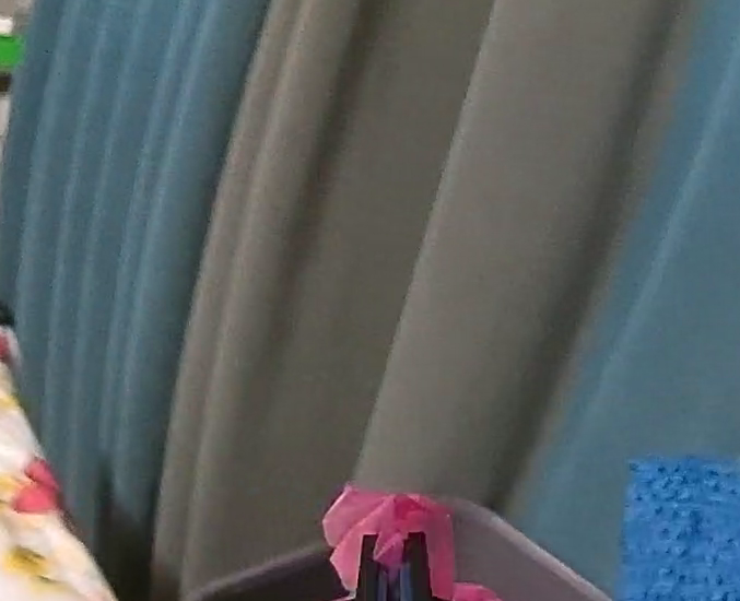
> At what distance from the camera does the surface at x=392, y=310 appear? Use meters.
0.429 meters or so.
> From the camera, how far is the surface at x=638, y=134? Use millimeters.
It's about 339 millimeters away.
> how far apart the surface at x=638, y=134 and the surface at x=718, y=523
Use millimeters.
That's roughly 222 millimeters.
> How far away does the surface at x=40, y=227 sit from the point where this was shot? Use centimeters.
Estimated at 89.7 centimeters.
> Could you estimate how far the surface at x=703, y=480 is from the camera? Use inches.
I'd say 8.5 inches.
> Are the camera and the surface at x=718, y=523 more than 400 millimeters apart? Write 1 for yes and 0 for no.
0
